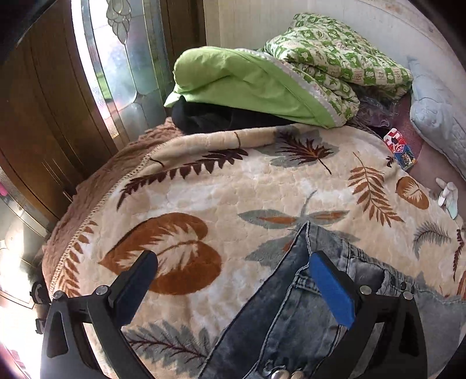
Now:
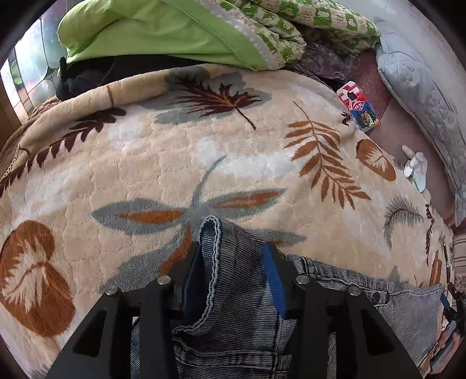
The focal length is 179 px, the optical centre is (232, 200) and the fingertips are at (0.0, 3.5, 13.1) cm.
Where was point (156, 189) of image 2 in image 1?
[280, 205]
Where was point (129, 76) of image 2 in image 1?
[249, 128]
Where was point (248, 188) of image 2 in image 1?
[329, 209]
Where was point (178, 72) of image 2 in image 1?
[282, 130]
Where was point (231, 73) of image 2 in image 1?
[312, 131]
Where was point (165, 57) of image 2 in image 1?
[269, 115]
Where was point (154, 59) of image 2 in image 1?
[262, 115]
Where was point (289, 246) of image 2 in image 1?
[351, 242]
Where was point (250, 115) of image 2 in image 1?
[327, 163]
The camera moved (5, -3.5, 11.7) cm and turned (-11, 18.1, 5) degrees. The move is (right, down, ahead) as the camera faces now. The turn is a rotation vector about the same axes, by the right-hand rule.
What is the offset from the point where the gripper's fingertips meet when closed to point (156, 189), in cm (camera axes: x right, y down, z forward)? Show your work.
Same point in image 1: (280, 205)
Lens distortion: too large to triangulate
Depth by eye ≈ 13.9 cm
Right of the camera ≈ -6.3 cm
Down from the camera ≈ -0.9 cm
From the fingertips = (right, down, depth) - fingertips = (-6.3, -0.9, 13.9) - (0.0, 3.5, 13.1) = (-6.3, -4.4, 0.8) cm
Is that point where the fingertips would close? no
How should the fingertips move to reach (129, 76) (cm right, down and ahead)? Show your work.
Same point in image 1: (249, 128)
Lens distortion: too large to triangulate
Depth by eye ≈ 15.4 cm
Right of the camera ≈ -12.7 cm
Down from the camera ≈ -15.4 cm
From the fingertips = (right, down, depth) - fingertips = (-12.7, -15.4, 15.4) - (0.0, 3.5, 13.1) = (-12.7, -18.9, 2.3) cm
Is that point where the fingertips would close? no
